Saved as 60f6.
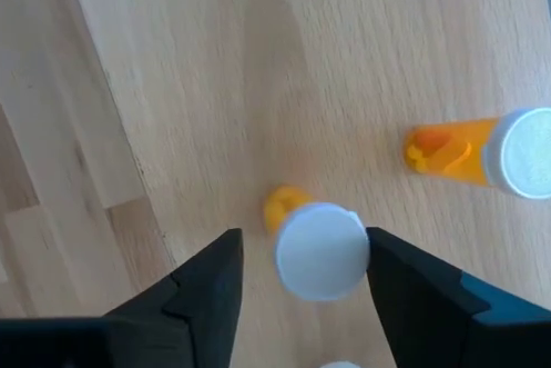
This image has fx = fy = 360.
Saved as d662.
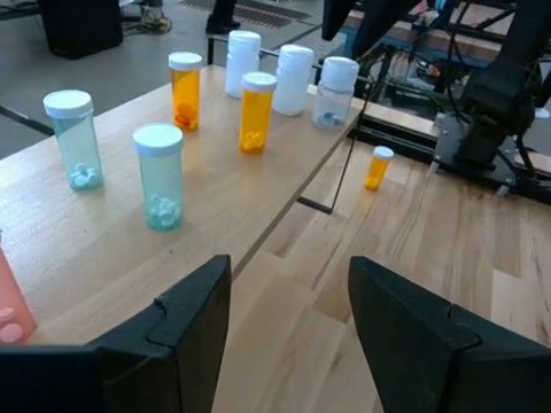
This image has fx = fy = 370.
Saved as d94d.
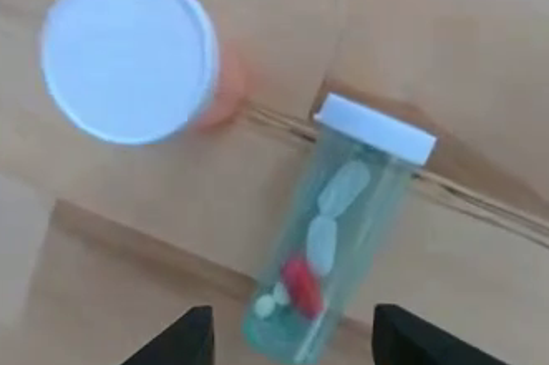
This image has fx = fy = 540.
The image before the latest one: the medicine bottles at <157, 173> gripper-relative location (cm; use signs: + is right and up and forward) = [-6.9, 0.4, 10.3]
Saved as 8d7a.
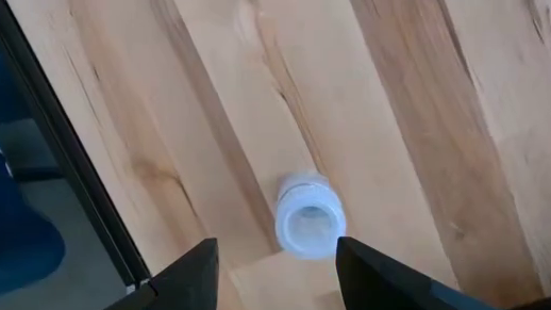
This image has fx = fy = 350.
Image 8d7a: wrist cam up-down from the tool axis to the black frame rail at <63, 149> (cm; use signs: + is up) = 0.3
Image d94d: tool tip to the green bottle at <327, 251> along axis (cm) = 3.8
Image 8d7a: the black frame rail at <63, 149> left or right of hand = left
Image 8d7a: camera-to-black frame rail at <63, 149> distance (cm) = 22.4
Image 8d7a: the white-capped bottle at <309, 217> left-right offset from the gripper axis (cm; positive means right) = 1.6
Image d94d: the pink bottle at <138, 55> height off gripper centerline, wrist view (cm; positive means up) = 5.3
